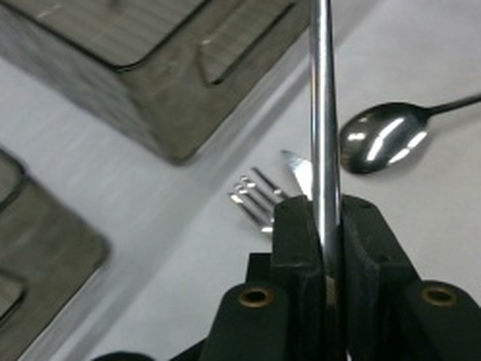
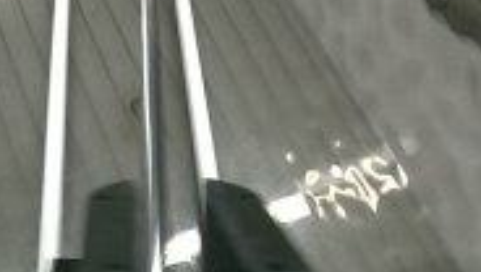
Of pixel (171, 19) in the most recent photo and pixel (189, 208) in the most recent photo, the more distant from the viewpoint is pixel (171, 19) in the most recent photo.
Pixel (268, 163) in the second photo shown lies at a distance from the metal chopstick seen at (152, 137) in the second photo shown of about 4.0 cm.
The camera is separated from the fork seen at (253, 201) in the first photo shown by 21.9 cm.
